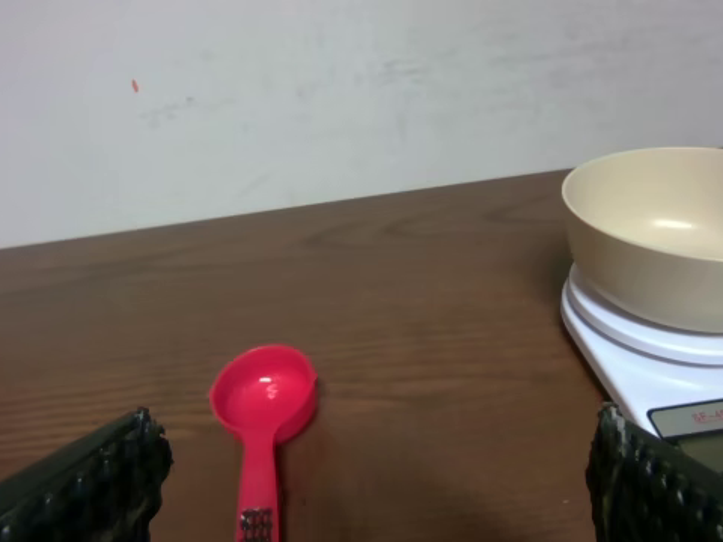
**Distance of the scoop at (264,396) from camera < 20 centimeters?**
No.

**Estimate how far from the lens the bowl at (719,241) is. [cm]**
34.8 centimeters.

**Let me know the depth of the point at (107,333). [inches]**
17.1 inches.

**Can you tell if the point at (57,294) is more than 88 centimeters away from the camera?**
No.

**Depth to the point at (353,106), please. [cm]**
56.2 centimeters.

